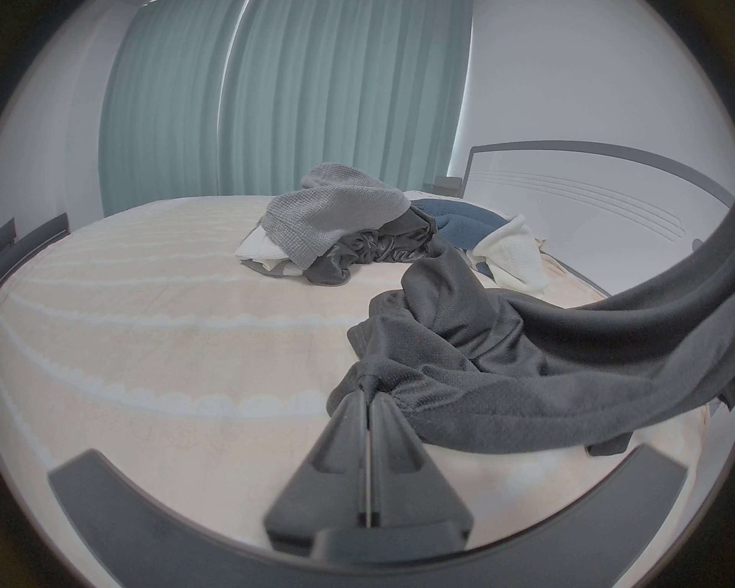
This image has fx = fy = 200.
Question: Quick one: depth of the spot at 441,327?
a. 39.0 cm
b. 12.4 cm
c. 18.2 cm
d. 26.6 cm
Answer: b

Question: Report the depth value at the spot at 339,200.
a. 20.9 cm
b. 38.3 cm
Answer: a

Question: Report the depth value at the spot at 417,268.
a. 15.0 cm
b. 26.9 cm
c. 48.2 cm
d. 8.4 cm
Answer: a

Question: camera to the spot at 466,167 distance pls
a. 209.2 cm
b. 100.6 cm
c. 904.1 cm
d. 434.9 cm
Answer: b

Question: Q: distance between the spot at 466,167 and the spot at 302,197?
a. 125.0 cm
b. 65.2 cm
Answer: a

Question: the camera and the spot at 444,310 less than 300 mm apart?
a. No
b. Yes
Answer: b

